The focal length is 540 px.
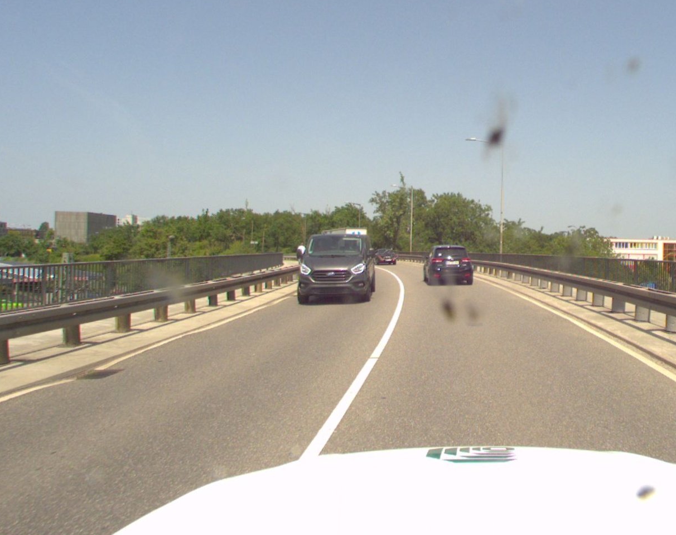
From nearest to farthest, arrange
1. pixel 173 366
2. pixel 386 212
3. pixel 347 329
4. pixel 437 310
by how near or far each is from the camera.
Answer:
pixel 173 366, pixel 347 329, pixel 437 310, pixel 386 212

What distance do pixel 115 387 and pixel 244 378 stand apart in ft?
4.51

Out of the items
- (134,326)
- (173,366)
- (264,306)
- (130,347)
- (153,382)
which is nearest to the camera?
(153,382)

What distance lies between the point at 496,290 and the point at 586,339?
1004 centimetres

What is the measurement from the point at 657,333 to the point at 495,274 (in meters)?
17.7

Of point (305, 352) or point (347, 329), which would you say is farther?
point (347, 329)

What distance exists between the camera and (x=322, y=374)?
692 centimetres

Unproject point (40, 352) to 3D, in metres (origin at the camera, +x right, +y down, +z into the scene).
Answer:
(-4.04, 1.16, 8.90)

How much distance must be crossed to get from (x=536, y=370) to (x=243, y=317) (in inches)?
317

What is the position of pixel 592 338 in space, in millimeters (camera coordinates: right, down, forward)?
(4019, 1132, 7991)

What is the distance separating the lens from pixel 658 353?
21.0ft

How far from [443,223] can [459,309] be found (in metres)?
51.8

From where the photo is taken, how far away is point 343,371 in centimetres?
696

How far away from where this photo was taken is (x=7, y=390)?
7.01 meters

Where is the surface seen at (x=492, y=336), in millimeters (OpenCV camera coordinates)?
(2552, 1137, 8671)

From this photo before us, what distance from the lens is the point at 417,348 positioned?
26.7 ft

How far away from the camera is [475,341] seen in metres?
8.35

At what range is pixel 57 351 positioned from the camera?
8881 mm

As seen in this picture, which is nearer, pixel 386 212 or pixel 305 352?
pixel 305 352

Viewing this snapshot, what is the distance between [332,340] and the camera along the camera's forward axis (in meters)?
9.32

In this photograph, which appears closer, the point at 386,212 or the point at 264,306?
the point at 264,306

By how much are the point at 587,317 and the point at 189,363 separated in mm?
7042

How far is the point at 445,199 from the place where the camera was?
74767 millimetres
